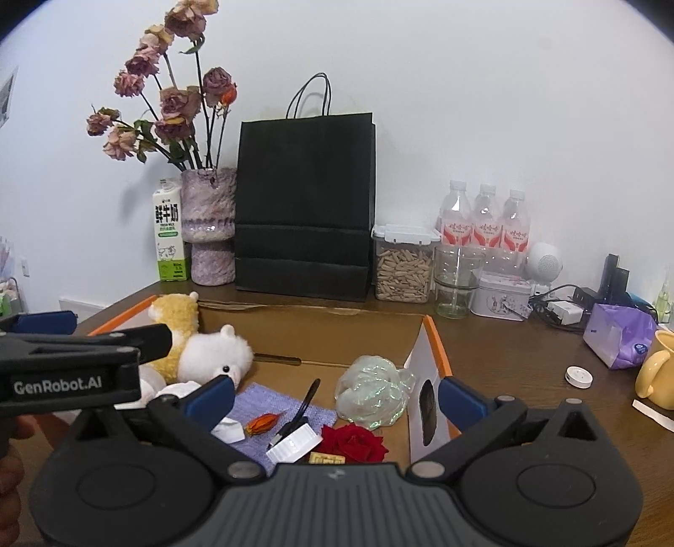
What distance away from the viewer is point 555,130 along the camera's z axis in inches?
18.00

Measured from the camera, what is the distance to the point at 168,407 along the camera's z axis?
0.077 meters

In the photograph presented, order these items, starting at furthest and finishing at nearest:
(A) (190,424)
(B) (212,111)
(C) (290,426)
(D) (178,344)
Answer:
(B) (212,111) > (D) (178,344) > (C) (290,426) > (A) (190,424)

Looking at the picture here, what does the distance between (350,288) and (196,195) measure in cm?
34.7

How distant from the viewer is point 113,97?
1.959 feet

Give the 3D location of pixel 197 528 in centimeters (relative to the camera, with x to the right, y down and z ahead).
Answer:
(-2.3, 3.6, 3.7)

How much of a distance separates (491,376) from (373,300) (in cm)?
27.0

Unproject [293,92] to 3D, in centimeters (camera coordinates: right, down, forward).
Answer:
(-9.3, -44.3, 54.1)

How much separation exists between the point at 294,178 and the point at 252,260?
0.171m

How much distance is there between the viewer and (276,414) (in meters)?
0.259

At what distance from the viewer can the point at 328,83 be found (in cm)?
49.6

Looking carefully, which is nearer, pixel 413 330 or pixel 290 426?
pixel 290 426

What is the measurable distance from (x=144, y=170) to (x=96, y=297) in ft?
1.681

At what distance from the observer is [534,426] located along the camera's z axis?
0.245 ft

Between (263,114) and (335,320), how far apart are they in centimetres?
51.1

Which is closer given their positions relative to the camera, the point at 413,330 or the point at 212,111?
the point at 413,330

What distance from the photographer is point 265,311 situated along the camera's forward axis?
13.41 inches

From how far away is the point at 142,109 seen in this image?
0.602 metres

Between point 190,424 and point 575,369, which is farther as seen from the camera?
point 575,369

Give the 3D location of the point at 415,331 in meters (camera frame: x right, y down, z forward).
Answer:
(0.082, 0.029, 0.324)

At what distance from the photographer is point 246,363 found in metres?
0.300

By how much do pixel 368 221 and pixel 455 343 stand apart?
23.9 cm

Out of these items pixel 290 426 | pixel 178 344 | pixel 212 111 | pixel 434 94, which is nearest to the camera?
pixel 290 426
